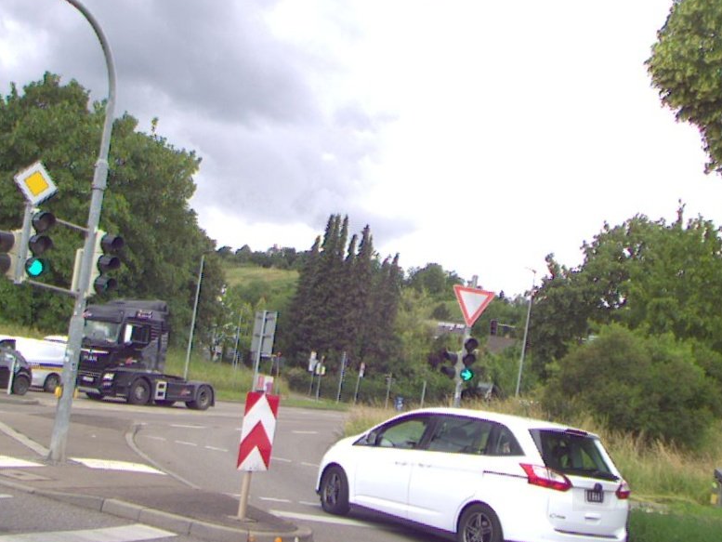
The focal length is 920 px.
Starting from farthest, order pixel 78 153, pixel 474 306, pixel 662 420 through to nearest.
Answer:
pixel 78 153 > pixel 662 420 > pixel 474 306

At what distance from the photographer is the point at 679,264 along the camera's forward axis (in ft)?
117

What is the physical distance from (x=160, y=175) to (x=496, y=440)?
5288cm

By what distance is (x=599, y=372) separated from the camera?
2738 centimetres

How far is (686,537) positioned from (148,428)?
13.6 metres

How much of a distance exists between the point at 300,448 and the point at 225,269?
50917 mm

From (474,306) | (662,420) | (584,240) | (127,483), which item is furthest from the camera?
(584,240)

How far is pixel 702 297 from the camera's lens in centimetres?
3477

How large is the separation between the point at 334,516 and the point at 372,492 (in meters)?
0.67

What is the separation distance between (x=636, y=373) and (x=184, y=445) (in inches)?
558

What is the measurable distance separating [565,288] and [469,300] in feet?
91.8

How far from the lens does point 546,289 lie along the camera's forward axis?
149 feet

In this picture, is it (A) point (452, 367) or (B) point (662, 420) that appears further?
(A) point (452, 367)

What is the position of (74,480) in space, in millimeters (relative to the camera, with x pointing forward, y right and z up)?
(10671, -3450, -2413)

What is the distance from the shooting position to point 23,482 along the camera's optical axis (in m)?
9.89

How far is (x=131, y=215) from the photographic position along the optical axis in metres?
59.6

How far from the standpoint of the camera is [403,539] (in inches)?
412

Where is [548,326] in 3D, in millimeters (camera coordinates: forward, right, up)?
(44877, 9039, -2660)

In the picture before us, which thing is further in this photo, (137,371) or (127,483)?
(137,371)

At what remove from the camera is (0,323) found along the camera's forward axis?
5256 centimetres

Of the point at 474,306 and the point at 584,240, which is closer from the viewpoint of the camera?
the point at 474,306

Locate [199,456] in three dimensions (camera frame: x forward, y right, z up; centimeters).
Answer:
(1721, -311, -341)

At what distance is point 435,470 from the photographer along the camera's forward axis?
10550 mm
